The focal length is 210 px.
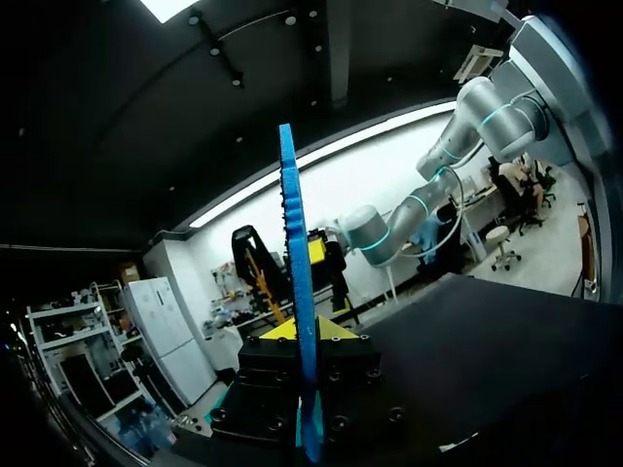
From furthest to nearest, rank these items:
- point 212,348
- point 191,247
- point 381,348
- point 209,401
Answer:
point 191,247 > point 212,348 > point 209,401 > point 381,348

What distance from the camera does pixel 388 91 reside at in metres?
2.792

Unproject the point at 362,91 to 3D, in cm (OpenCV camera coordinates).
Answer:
(91.8, -254.9, 282.7)

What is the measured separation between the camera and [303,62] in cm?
188.9

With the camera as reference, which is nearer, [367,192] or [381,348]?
[381,348]

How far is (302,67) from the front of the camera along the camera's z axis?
6.464 ft

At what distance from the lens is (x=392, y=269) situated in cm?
294.5

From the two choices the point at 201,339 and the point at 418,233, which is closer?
the point at 418,233

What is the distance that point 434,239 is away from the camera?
1.948 metres

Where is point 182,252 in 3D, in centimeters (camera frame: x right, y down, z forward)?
(-235.2, 25.6, 328.7)

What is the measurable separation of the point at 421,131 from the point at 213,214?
405.5 cm

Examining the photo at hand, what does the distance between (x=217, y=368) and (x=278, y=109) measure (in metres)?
4.154

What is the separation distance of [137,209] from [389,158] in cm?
456.1

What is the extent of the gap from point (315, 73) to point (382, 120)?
4.211 ft

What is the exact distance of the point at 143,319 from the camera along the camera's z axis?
1.909 meters

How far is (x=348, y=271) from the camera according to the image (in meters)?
3.097

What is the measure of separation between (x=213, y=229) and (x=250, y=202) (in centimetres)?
86.9

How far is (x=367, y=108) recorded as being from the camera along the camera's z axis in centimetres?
286.8

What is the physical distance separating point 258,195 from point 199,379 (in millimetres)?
3184

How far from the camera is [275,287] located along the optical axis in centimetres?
245.1

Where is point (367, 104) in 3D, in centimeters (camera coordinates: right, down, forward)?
(97.9, -227.5, 285.8)

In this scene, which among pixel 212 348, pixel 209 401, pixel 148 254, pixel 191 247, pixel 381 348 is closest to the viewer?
pixel 381 348

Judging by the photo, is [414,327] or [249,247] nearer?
[414,327]
